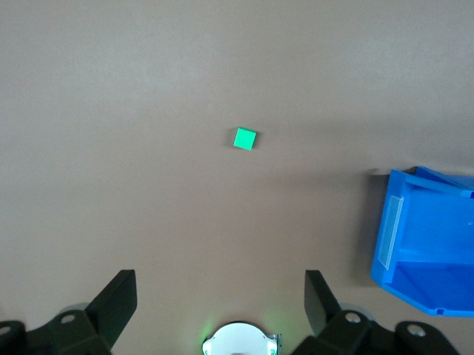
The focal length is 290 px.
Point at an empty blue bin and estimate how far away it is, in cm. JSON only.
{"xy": [426, 237], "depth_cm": 61.4}
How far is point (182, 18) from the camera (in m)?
0.518
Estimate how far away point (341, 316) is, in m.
0.108
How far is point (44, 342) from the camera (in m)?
0.099
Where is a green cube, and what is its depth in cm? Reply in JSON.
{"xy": [245, 139], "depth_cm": 54.9}
